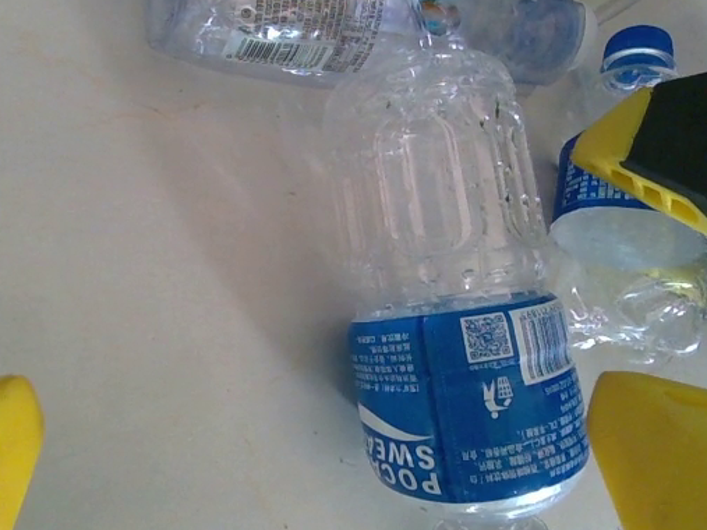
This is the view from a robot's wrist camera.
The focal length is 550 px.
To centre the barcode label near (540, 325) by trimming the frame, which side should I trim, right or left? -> left
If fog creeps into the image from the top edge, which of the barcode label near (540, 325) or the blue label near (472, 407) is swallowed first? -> the barcode label
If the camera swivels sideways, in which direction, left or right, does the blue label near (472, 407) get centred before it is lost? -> right
